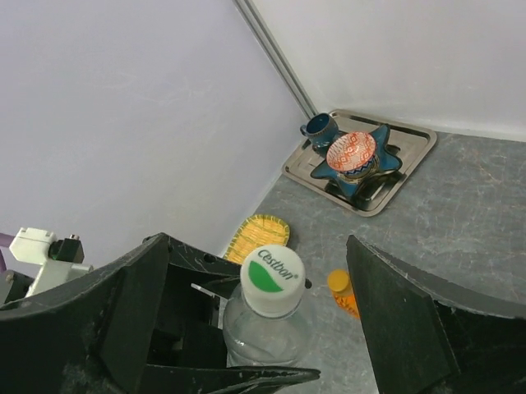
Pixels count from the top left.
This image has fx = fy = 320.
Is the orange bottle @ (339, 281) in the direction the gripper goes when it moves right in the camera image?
yes
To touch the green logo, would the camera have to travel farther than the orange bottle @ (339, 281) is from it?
no
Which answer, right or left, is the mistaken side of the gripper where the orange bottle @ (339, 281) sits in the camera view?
left
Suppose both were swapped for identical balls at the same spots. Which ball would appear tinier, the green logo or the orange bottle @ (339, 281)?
the orange bottle
